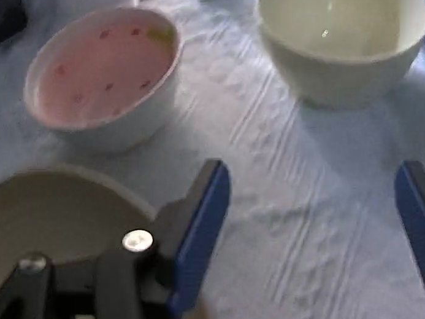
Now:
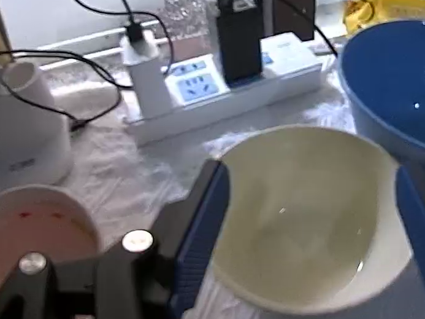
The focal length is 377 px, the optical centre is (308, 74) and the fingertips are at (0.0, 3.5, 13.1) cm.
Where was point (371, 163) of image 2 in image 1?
out of view
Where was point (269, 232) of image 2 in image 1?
[311, 50]
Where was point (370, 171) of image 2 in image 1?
[393, 2]
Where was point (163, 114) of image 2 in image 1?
out of view
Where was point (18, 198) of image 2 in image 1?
[99, 18]
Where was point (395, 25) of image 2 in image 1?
out of view
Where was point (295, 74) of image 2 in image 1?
out of view
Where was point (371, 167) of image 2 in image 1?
out of view
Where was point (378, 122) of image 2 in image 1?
out of view
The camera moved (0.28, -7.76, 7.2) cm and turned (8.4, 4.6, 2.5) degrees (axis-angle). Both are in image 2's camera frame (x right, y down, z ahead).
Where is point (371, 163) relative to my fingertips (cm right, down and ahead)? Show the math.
Match in image 1: out of view, so can't triangulate
Depth by eye: about 21.7 cm
Right of the camera: about 3.8 cm
Down from the camera: about 5.2 cm
Offset = (right, down, depth) - fingertips = (3.8, 5.2, 21.7) - (0.0, 3.5, 13.1) = (3.8, 1.7, 8.6) cm
Would the fingertips close on that exact spot? no
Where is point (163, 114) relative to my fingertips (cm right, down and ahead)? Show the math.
Match in image 1: out of view, so can't triangulate
Depth by eye: about 29.6 cm
Right of the camera: about -12.1 cm
Down from the camera: about 3.3 cm
Offset = (right, down, depth) - fingertips = (-12.1, 3.3, 29.6) - (0.0, 3.5, 13.1) = (-12.1, -0.2, 16.5) cm
Would the fingertips close on that exact spot? no
